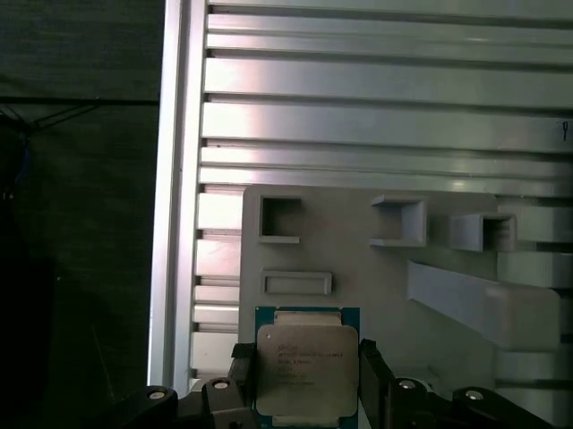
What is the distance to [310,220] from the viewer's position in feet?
0.98

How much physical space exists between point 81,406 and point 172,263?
1140mm

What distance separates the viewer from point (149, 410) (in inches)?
3.78

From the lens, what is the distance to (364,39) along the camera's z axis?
1.025 feet

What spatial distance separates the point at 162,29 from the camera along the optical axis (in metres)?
1.18

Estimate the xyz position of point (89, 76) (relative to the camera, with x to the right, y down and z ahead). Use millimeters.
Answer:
(-655, -476, 1178)

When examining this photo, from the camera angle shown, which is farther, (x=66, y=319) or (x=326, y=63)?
(x=66, y=319)

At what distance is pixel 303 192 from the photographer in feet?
0.99

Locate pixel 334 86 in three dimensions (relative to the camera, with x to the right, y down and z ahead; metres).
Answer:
(0.043, -0.116, 0.311)

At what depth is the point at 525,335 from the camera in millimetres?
159

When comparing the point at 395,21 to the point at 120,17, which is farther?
the point at 120,17

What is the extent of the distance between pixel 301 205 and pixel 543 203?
0.22m

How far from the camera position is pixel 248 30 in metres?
0.31

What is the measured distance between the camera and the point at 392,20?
1.028ft

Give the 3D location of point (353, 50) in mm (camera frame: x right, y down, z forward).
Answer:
(60, -148, 312)

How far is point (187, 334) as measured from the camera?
0.30 m

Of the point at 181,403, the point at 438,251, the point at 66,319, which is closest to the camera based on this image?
the point at 181,403

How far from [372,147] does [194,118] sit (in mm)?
157

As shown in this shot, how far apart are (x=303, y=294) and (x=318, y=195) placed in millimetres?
84

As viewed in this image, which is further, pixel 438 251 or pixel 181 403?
pixel 438 251

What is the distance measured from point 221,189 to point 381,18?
20.9cm

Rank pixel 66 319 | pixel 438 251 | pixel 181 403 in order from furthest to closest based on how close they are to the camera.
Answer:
pixel 66 319, pixel 438 251, pixel 181 403

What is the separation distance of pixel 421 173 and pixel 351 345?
8.14 inches
